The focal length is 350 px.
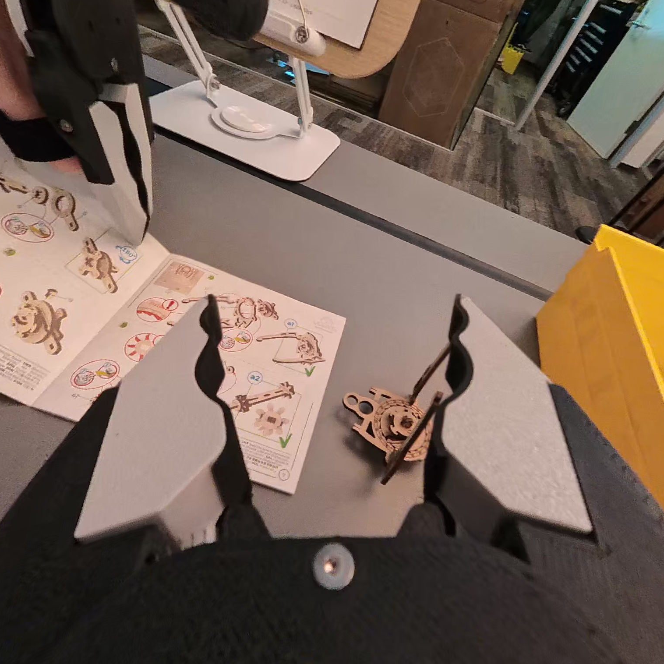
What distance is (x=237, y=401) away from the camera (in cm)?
22.9

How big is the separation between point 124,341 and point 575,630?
25.5 centimetres

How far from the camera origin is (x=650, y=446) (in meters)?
0.18

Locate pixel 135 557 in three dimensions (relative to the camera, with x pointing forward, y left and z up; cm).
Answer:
(5.7, 3.0, -3.5)

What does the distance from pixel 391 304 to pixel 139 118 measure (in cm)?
23.2

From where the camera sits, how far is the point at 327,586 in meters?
0.05

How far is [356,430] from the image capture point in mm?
223

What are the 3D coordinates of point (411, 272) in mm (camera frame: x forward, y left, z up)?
(354, -81, 61)

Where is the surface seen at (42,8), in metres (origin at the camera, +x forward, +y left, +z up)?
(0.155, 0.129, 0.144)

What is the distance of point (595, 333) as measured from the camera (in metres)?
0.25

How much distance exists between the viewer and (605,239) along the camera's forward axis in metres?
0.29

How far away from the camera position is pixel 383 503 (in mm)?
213

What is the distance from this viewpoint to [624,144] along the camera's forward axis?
3.11 m

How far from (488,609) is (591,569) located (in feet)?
0.07

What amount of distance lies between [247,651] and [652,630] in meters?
0.05

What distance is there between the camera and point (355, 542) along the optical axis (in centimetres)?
5.4

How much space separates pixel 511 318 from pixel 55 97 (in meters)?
0.37
